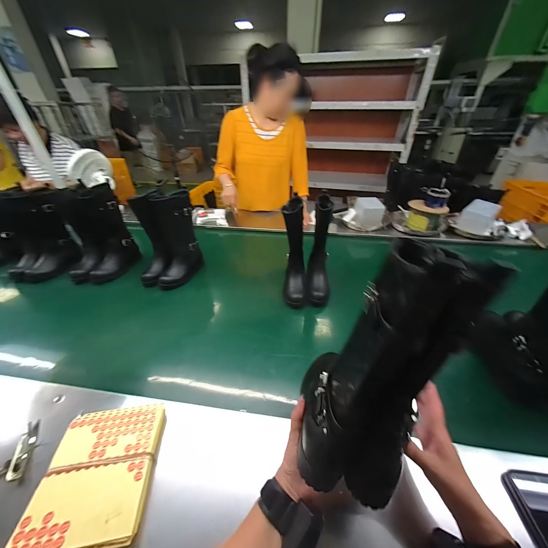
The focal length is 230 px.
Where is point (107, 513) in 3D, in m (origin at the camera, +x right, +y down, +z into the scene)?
(-0.239, 0.343, 0.331)

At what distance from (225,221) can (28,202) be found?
27.94 inches

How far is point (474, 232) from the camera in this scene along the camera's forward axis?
3.557ft

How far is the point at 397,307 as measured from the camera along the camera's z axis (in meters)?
0.18

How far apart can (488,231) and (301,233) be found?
96.8cm

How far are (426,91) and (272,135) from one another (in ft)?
4.56

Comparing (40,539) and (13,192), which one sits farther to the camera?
(13,192)

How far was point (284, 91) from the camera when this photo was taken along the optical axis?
1.02 metres

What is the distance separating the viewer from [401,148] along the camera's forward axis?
6.388 ft

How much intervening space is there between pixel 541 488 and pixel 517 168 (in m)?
2.40

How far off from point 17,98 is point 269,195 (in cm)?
119.6

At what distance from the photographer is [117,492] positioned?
34.6 centimetres

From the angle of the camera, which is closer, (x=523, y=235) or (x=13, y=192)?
(x=13, y=192)

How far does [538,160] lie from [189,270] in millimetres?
2589

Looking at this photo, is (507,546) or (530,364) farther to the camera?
(530,364)

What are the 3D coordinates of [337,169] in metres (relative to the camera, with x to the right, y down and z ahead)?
(0.658, -1.091, 2.400)

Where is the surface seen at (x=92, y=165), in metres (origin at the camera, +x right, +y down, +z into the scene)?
(-0.954, -0.570, 1.216)

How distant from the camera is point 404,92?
6.855 feet

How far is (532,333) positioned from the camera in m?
0.63

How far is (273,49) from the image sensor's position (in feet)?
3.16

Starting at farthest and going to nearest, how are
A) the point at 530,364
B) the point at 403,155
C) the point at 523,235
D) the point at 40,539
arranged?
1. the point at 403,155
2. the point at 523,235
3. the point at 530,364
4. the point at 40,539

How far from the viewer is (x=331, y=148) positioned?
223.8 centimetres

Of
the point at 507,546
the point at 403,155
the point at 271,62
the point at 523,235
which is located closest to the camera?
the point at 507,546
